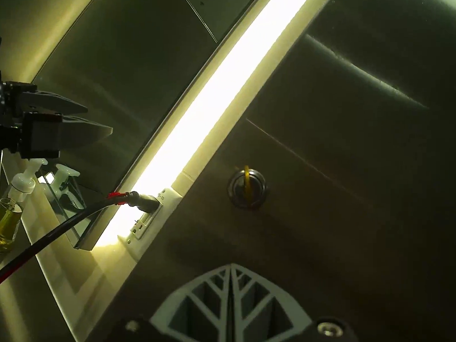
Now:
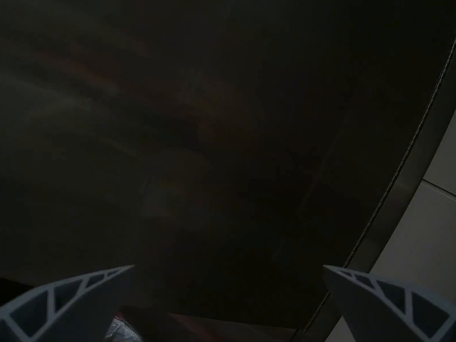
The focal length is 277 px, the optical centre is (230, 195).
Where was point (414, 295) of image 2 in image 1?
on the gripper
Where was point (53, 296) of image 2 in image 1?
on the gripper
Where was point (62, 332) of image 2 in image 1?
on the gripper
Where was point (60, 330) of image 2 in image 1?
on the gripper
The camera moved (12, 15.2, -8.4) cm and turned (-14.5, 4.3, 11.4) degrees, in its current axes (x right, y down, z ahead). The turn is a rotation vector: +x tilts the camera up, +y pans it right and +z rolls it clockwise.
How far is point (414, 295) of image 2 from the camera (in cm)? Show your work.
Same point in image 1: it moves with the camera, so can't triangulate
Depth: about 7.4 cm
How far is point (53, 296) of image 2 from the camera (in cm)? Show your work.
Same point in image 1: it moves with the camera, so can't triangulate
Depth: about 7.6 cm
